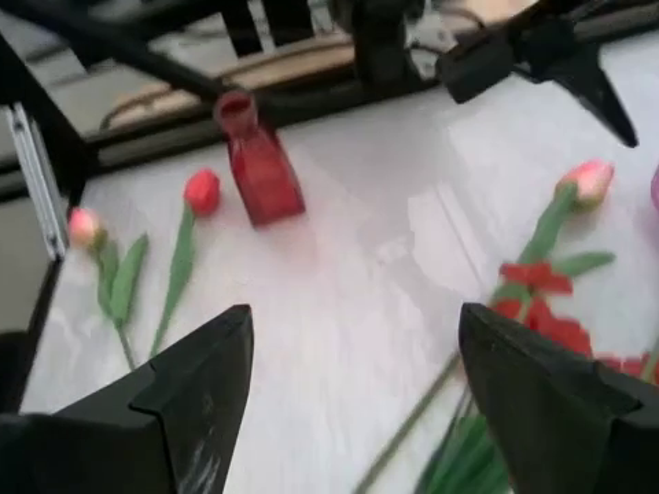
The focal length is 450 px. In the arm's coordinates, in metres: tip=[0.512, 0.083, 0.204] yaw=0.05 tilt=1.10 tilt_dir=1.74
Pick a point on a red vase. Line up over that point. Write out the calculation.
Red vase: pixel (260, 173)
Spot straight below the gripper: below the image
Gap right in the image ≈ -0.089 m
Gap up in the image ≈ 0.239 m
Image right, in the arm's axes = (cos(yaw), sin(yaw)) = (cos(0.05), sin(0.05)) = (0.999, 0.050)
Image up, in the arm's axes = (-sin(yaw), cos(yaw)) = (-0.050, 0.999)
Move = gap right × image right + gap up × image up = -0.089 × (0.999, 0.050) + 0.239 × (-0.050, 0.999) = (-0.101, 0.234) m
New position = tip + move = (0.512, 0.083) + (-0.101, 0.234) = (0.411, 0.317) m
Length of the move = √((-0.101)² + 0.234²) = 0.255 m
Lined up before moving (within 0.02 m)? 0.255 ≥ 0.02, so no
